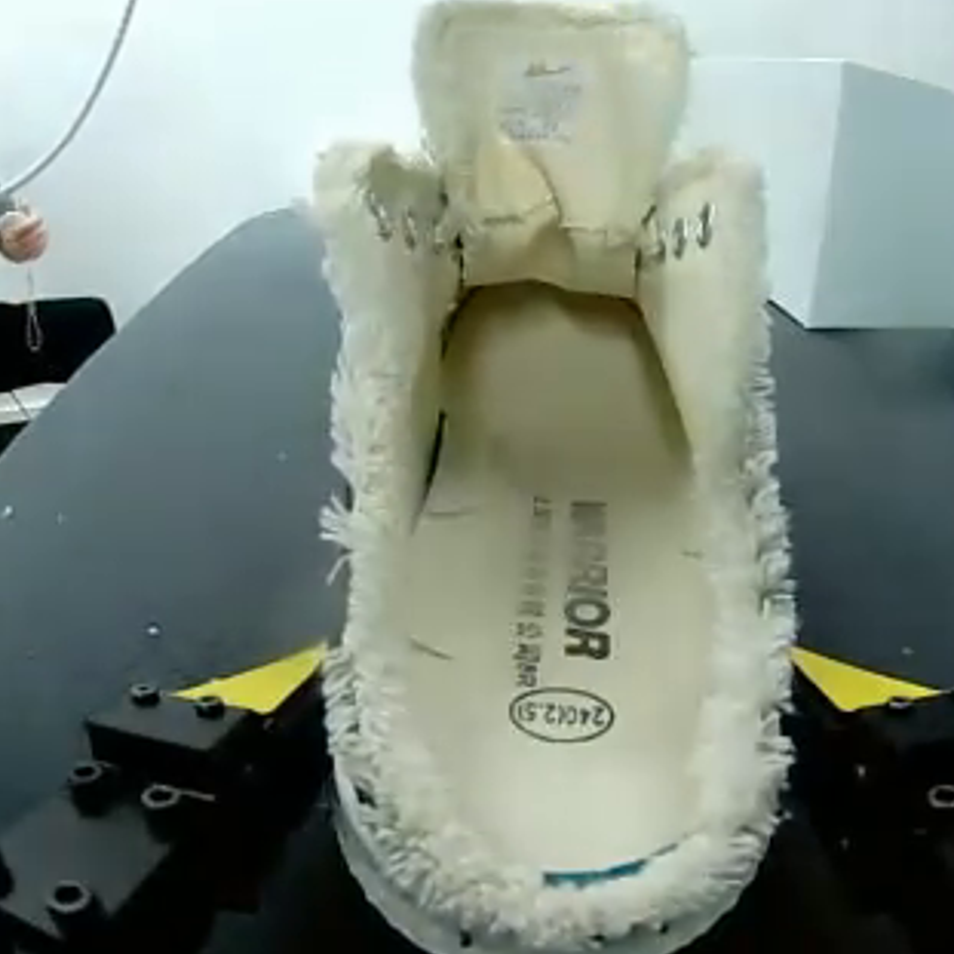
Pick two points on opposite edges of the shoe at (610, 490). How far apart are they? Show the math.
Real span ≈ 6.7 cm
Edges: (348, 497), (775, 487)
Span in the image = √((775 − 348)² + (497 − 487)²) = 427 px
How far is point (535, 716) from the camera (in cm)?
10.3
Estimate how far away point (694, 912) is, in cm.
6.3
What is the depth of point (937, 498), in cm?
19.5
